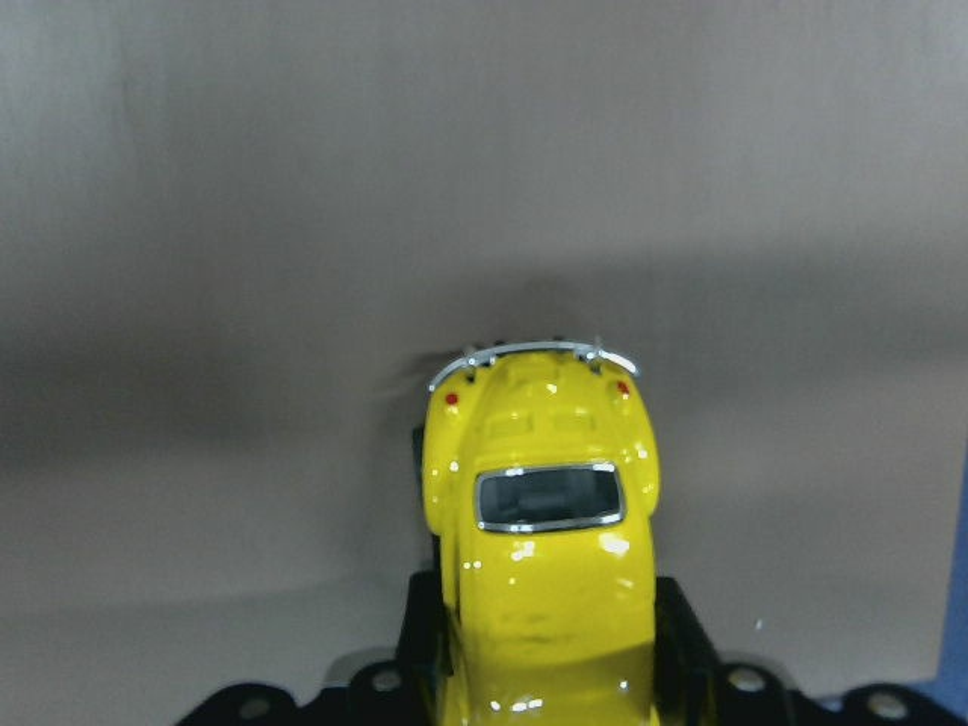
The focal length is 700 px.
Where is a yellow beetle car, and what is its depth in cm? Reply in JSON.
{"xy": [539, 477], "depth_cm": 12.7}
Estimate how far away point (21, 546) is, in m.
0.154
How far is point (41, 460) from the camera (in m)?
0.149
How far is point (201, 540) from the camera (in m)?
0.156
